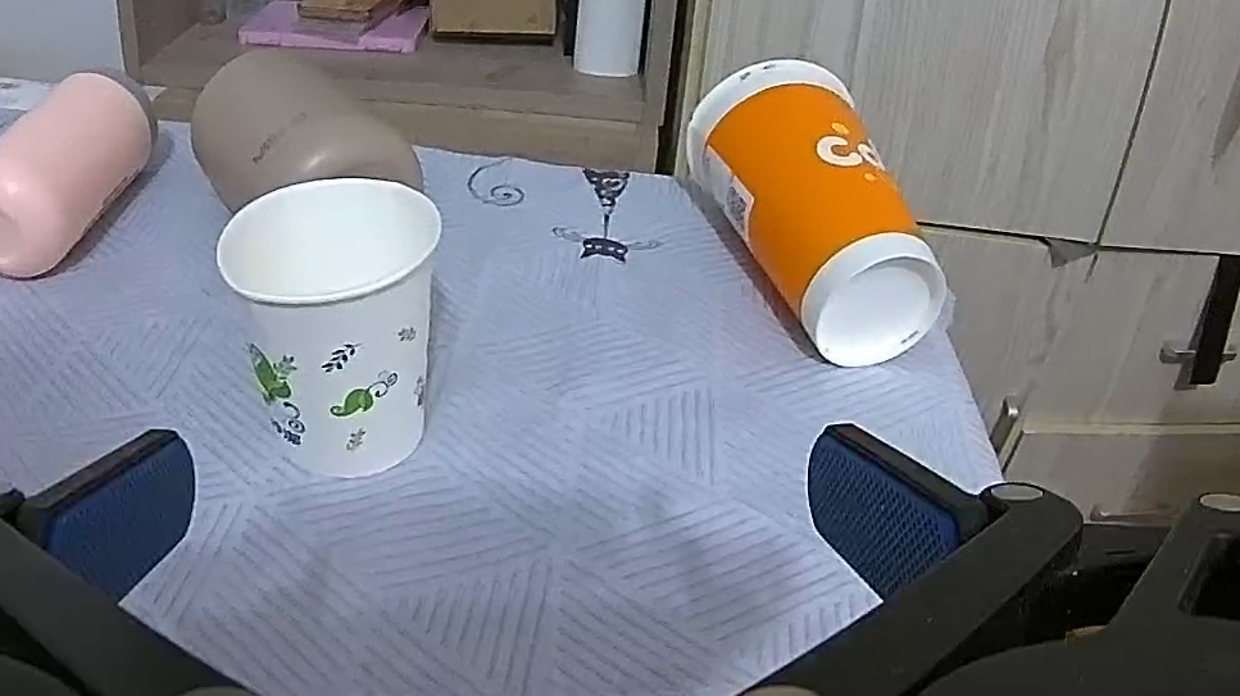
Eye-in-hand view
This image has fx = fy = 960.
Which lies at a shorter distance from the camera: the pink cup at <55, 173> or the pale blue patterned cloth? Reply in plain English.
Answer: Of the pink cup at <55, 173> and the pale blue patterned cloth, the one in front from the camera's view is the pale blue patterned cloth.
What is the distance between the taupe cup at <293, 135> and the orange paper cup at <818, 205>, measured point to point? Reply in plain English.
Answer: Taking depth into account, the taupe cup at <293, 135> and the orange paper cup at <818, 205> are 8.4 inches apart.
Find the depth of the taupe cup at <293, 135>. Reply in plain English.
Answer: From the viewpoint of this photo, the taupe cup at <293, 135> is 14.7 inches away.
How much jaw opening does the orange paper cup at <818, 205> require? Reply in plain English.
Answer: Measured across, the orange paper cup at <818, 205> comes to 2.8 inches.
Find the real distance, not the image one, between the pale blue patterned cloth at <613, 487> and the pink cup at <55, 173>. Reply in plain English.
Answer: The distance of the pale blue patterned cloth from the pink cup at <55, 173> is about 10.5 inches.
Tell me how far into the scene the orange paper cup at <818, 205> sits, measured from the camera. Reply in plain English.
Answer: The orange paper cup at <818, 205> has a depth from the camera of 14.7 inches.
